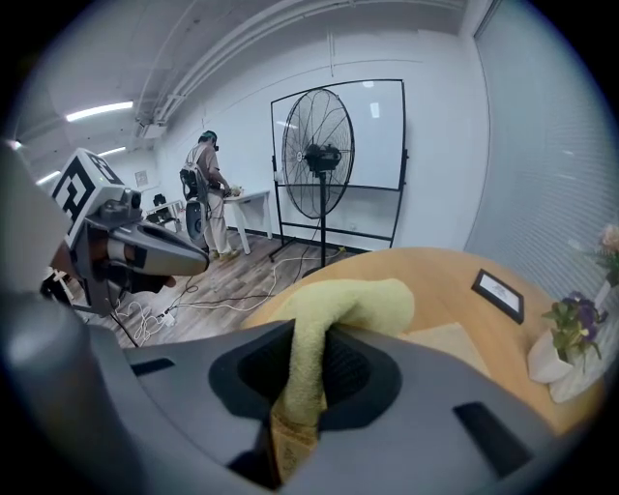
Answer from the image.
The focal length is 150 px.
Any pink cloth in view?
No
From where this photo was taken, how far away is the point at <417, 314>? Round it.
0.2 m
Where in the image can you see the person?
<205, 192>
